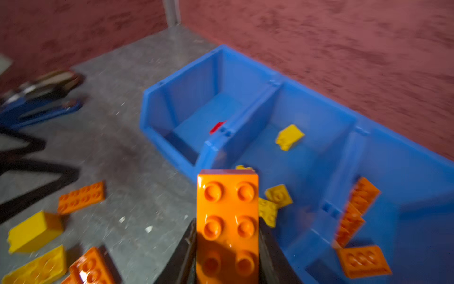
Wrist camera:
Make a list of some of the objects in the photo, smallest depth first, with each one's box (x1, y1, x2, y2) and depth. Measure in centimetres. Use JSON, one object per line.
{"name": "yellow toy brick", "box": [259, 198, 278, 228], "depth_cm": 24.0}
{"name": "yellow toy brick", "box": [265, 184, 293, 208], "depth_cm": 27.1}
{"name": "yellow toy brick", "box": [275, 124, 305, 151], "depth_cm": 32.6}
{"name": "blue plastic bin", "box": [141, 46, 454, 284], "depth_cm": 40.4}

